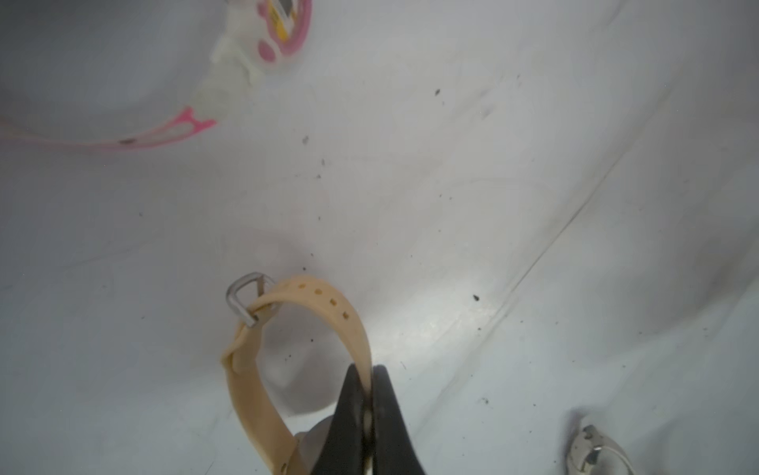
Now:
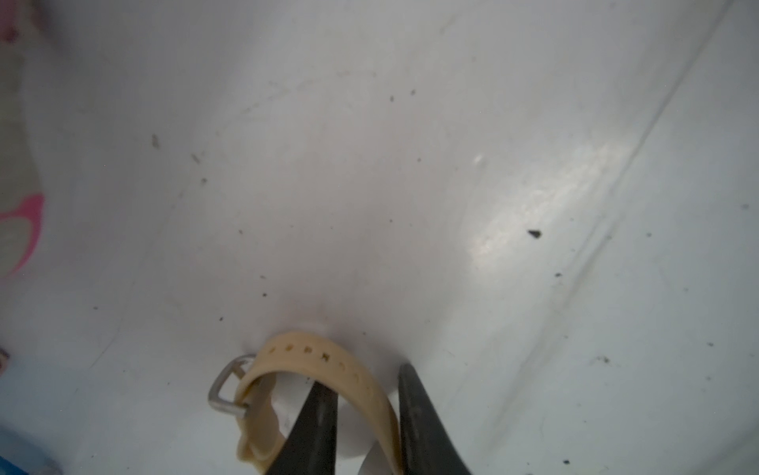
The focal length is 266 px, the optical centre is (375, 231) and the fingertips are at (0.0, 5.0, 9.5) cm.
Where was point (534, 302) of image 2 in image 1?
[462, 343]
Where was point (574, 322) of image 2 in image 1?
[478, 366]
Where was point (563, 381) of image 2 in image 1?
[460, 413]
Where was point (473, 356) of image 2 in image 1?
[416, 373]
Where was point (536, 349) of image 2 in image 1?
[453, 380]
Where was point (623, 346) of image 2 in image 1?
[498, 393]
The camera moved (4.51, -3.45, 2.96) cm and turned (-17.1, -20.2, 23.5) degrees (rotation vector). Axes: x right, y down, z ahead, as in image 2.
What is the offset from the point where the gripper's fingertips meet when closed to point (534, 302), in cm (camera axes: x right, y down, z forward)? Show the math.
Same point in image 1: (462, 343)
Lens distortion: small
Without the rotation = (462, 343) rotated by (17.1, 20.2, -23.5) degrees = (603, 203)
Shift in y = 203 − 302 = -99 px
Pixels from centre = 203 − 231 = -28 px
Depth = (focal length × move down − pixels from centre × move ahead) ÷ shift = (266 × (-3.45) − (-28) × 2.96) ÷ (-99) = (-917.7 − (-82.88)) ÷ (-99) = -834.82 ÷ (-99) = 8.4 cm
Right of the camera ≈ 5.0 cm
Down from the camera ≈ 2.1 cm
Offset = (right, down, depth) − fingertips = (5.0, 2.1, 8.4) − (0.0, 5.0, 9.5) = (5.0, -2.9, -1.1) cm
Between the fingers? no
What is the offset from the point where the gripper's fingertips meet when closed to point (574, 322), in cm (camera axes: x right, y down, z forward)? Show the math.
Same point in image 1: (478, 366)
Lens distortion: small
Without the rotation = (478, 366) rotated by (17.1, 20.2, -23.5) degrees = (632, 220)
Shift in y = 220 − 322 = -102 px
Pixels from centre = 220 − 231 = -11 px
Depth = (focal length × move down − pixels from centre × move ahead) ÷ shift = (266 × (-3.45) − (-11) × 2.96) ÷ (-102) = (-917.7 − (-32.56)) ÷ (-102) = -885.14 ÷ (-102) = 8.7 cm
Right of the camera ≈ 6.5 cm
Down from the camera ≈ 2.8 cm
Offset = (right, down, depth) − fingertips = (6.5, 2.8, 8.7) − (0.0, 5.0, 9.5) = (6.5, -2.2, -0.8) cm
Between the fingers? no
